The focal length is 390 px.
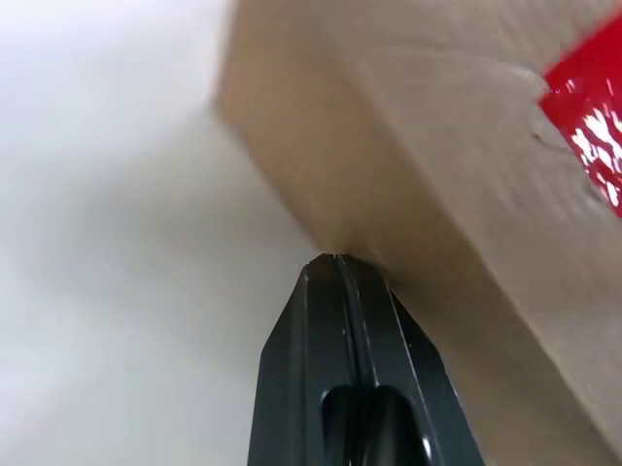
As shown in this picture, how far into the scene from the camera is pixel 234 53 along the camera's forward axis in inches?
3.25

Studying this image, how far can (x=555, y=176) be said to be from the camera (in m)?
0.063

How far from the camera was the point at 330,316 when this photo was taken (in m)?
0.065

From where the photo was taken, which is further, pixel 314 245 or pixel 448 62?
pixel 314 245

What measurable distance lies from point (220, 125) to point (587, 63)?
3.20 inches

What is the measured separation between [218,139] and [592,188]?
0.270ft

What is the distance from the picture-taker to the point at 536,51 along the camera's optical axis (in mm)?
65

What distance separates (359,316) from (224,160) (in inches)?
2.27

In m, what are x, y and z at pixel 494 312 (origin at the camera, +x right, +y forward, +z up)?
(0.031, 0.064, -0.013)

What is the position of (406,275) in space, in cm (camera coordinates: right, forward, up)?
(1.9, 7.5, -0.8)

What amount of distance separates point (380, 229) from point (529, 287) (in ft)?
0.088

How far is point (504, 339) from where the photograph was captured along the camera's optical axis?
0.216 ft

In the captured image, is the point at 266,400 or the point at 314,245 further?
the point at 314,245

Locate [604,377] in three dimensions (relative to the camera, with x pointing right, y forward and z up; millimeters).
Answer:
(49, 63, -24)

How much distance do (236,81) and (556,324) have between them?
0.081 m

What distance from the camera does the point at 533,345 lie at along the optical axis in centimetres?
6.3

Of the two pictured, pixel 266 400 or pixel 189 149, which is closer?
pixel 266 400

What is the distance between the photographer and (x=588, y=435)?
66mm

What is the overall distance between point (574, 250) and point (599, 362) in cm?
1.9

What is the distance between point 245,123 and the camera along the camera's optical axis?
3.81 inches

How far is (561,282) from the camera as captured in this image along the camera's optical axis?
0.062 m
